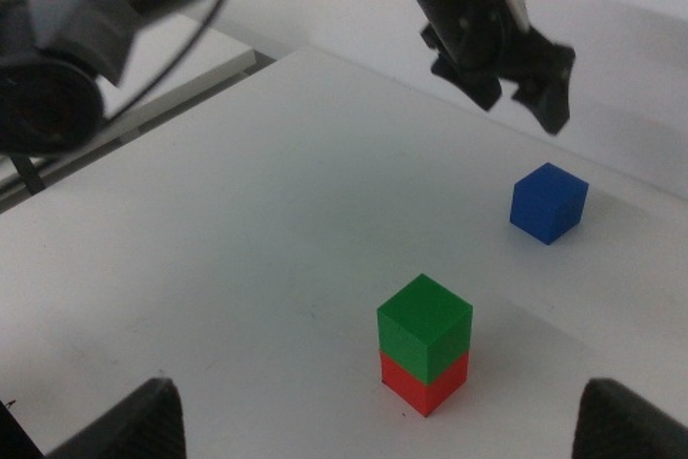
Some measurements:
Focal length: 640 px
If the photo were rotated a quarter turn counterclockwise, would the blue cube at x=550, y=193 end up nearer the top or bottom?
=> Top
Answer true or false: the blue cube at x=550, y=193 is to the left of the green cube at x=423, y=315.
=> False
